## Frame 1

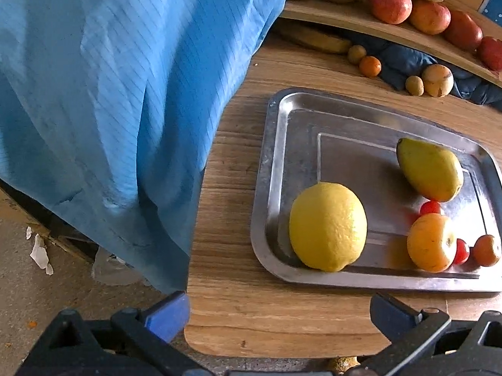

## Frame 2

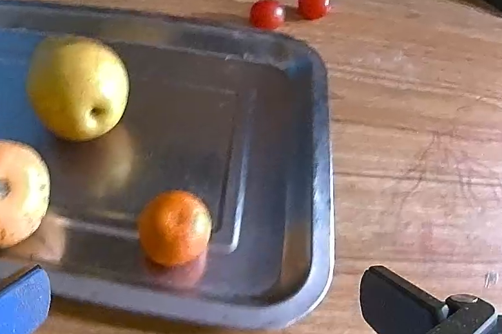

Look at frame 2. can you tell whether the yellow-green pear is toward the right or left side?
left
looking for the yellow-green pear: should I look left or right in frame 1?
right
